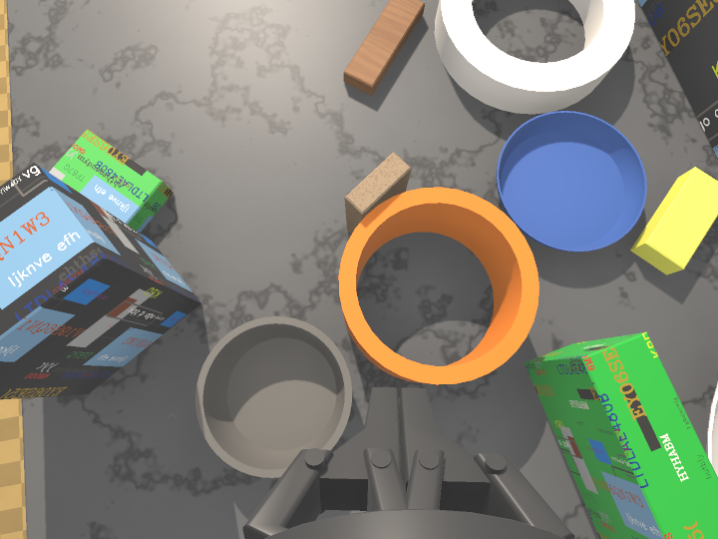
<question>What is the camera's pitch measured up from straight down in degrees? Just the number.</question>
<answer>12</answer>
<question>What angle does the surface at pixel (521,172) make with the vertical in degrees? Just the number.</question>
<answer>90</answer>
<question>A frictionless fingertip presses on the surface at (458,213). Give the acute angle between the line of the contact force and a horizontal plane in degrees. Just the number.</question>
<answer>0</answer>
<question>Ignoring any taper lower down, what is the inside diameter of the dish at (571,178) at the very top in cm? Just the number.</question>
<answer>8</answer>
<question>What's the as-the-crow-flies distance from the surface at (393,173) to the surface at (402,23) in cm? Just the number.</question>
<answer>12</answer>
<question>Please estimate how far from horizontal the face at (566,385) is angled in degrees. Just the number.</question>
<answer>90</answer>
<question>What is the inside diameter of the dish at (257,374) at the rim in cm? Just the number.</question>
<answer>7</answer>
